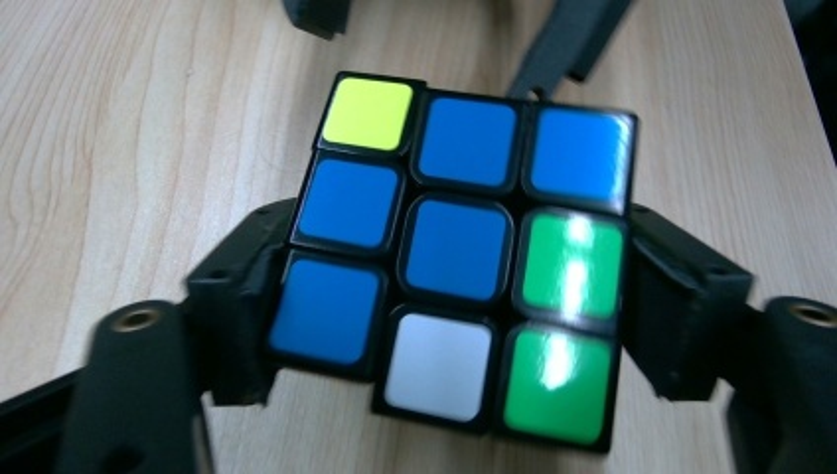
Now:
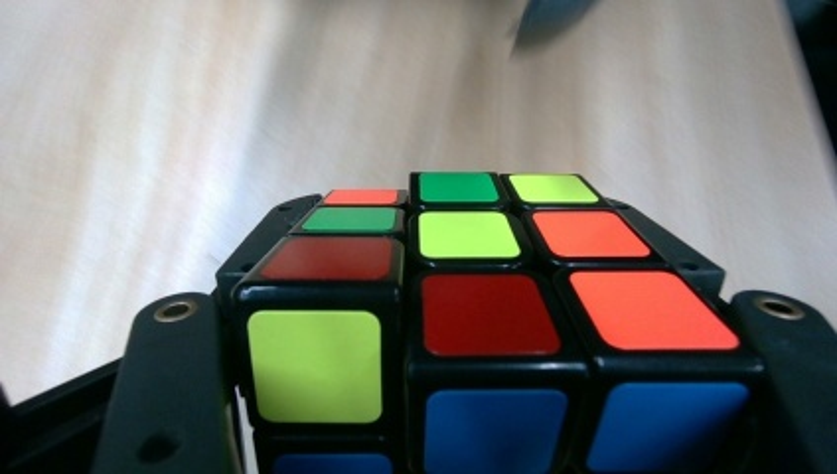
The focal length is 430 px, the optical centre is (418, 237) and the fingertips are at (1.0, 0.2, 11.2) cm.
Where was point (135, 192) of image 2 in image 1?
[134, 222]
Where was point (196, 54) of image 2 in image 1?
[195, 79]
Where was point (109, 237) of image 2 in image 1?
[110, 270]
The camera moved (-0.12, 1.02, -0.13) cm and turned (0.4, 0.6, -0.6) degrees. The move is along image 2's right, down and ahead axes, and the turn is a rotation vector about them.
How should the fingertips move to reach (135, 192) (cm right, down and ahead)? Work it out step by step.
Match in image 1: (134, 222)
Lens distortion: small
Without the rotation = (134, 222) rotated by (-0.4, -0.6, 0.6) degrees = (128, 222)
Disparity in y = 222 - 192 = 30 px
Pixels from centre = 222 - 237 = -15 px
Depth = (focal length × move down - pixels from centre × move ahead) / disparity = (430 × 1.02 - (-15) × (-0.13)) / 30 = (438.6 - 1.95) / 30 = 436.65 / 30 = 14.6 cm
Right of the camera = (x - centre x) × depth / focal length = (135 - 418) × 14.6 / 430 = -9.6 cm
Down from the camera = (y - centre y) × depth / focal length = (192 - 237) × 14.6 / 430 = -1.5 cm
Offset = (right, down, depth) - fingertips = (-9.6, -1.5, 14.6) - (1.0, 0.2, 11.2) = (-10.6, -1.7, 3.4) cm
Would closing now pinch that exact spot? no
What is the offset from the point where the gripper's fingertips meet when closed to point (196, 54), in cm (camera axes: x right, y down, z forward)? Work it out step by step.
Match in image 1: (195, 79)
Lens distortion: small
Without the rotation = (195, 79) rotated by (-0.4, -0.6, 0.6) degrees = (191, 79)
Disparity in y = 79 - 54 = 25 px
Pixels from centre = 79 - 237 = -158 px
Depth = (focal length × move down - pixels from centre × move ahead) / disparity = (430 × 1.02 - (-158) × (-0.13)) / 25 = (438.6 - 20.54) / 25 = 418.06 / 25 = 16.7 cm
Right of the camera = (x - centre x) × depth / focal length = (196 - 418) × 16.7 / 430 = -8.6 cm
Down from the camera = (y - centre y) × depth / focal length = (54 - 237) × 16.7 / 430 = -7.1 cm
Offset = (right, down, depth) - fingertips = (-8.6, -7.1, 16.7) - (1.0, 0.2, 11.2) = (-9.6, -7.3, 5.5) cm
Would closing now pinch that exact spot? no
